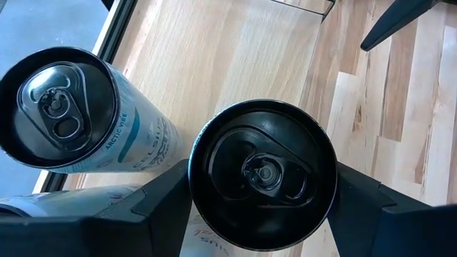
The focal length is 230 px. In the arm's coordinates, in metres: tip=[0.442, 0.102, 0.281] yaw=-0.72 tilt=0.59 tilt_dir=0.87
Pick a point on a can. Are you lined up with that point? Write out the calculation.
Can: at (262, 160)
Going straight down, the gripper lands at: (251, 170)
Error right in the picture ≈ 0.003 m
Error up in the picture ≈ 0.003 m
Picture right, in the arm's axes = (cos(yaw), sin(yaw)) = (cos(-0.72), sin(-0.72)) = (0.752, -0.659)
Picture up, in the arm's axes = (-sin(yaw), cos(yaw)) = (0.659, 0.752)
Move = error right · picture right + error up · picture up = 0.003 · (0.752, -0.659) + 0.003 · (0.659, 0.752) = (0.004, 0.000) m
Target = tip + move = (0.442, 0.102) + (0.004, 0.000) = (0.446, 0.102) m
Length of the move = √(0.004² + 0.000²) = 0.004 m
Lined up (within 0.02 m)? 0.004 < 0.02, so yes
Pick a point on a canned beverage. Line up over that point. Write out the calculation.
Canned beverage: at (83, 125)
Going straight down, the gripper lands at: (251, 170)
Error right in the picture ≈ -0.073 m
Error up in the picture ≈ 0.018 m
Picture right, in the arm's axes = (cos(yaw), sin(yaw)) = (cos(-0.72), sin(-0.72)) = (0.752, -0.659)
Picture up, in the arm's axes = (-sin(yaw), cos(yaw)) = (0.659, 0.752)
Move = error right · picture right + error up · picture up = -0.073 · (0.752, -0.659) + 0.018 · (0.659, 0.752) = (-0.043, 0.062) m
Target = tip + move = (0.442, 0.102) + (-0.043, 0.062) = (0.399, 0.164) m
Length of the move = √((-0.043)² + 0.062²) = 0.075 m
Already lined up (within 0.02 m)? 0.075 ≥ 0.02, so no
